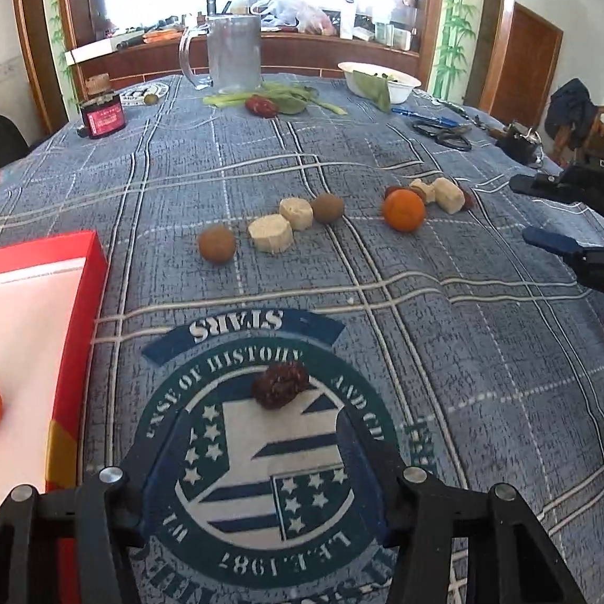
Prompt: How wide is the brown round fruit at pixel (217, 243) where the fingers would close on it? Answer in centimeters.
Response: 2.3

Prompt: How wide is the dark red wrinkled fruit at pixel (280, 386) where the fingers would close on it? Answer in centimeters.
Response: 1.9

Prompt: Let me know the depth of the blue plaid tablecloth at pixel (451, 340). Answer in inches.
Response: 6.3

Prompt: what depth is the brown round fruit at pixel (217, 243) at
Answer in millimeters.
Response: 186

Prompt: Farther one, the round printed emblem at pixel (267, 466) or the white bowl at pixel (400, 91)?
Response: white bowl

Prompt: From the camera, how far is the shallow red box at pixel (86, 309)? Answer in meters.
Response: 0.156

